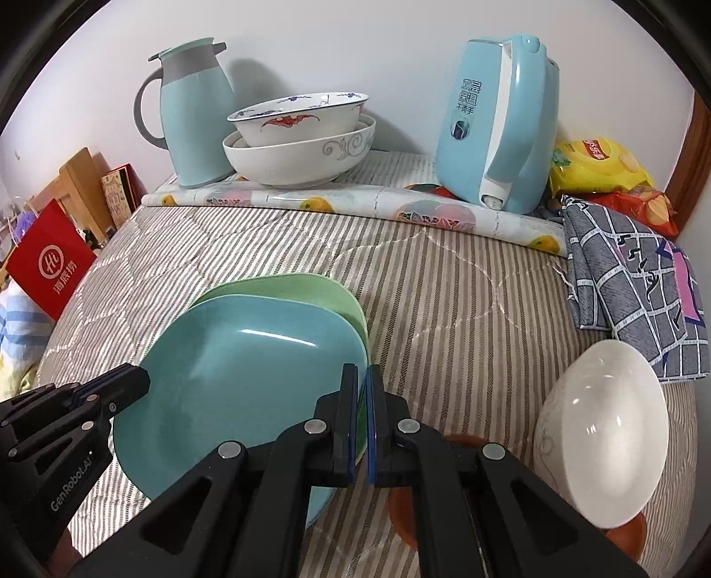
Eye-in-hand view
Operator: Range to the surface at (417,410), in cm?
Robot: 16.7 centimeters.
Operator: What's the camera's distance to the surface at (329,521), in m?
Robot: 0.126 meters.
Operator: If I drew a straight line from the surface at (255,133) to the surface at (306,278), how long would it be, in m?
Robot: 0.193 meters.
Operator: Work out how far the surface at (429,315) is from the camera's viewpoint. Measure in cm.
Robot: 20.9 centimeters.
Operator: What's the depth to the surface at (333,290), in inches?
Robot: 7.1 inches.
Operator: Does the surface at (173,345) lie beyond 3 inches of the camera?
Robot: Yes.
